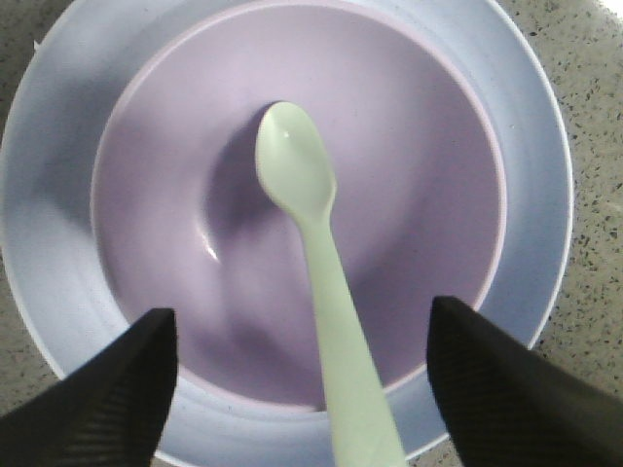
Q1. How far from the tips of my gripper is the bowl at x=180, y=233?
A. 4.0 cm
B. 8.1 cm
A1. B

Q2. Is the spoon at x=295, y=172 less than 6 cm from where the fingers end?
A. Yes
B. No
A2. B

